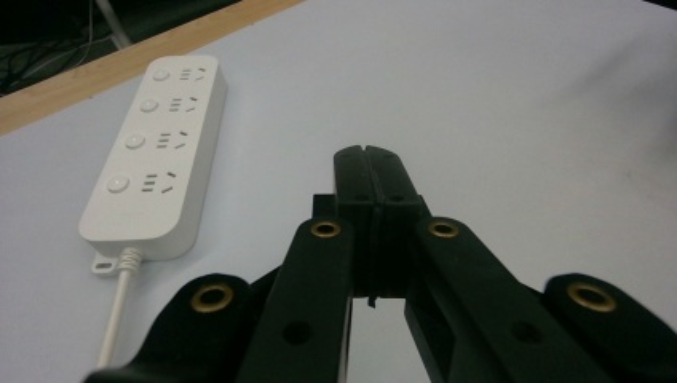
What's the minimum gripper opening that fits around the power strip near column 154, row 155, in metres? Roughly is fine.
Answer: 0.08 metres.
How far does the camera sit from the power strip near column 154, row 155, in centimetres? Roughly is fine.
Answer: 26 centimetres.
